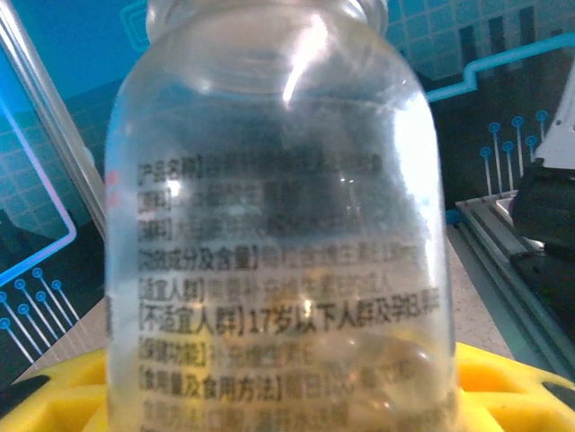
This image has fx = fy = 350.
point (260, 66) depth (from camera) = 2 in
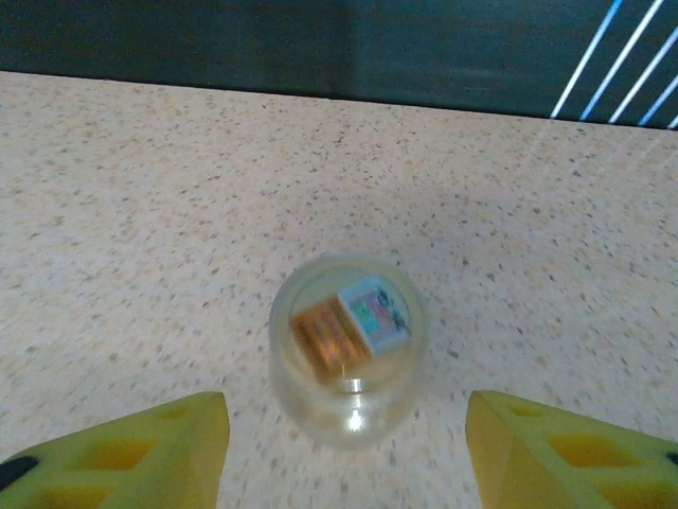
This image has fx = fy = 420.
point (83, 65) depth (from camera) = 11 in
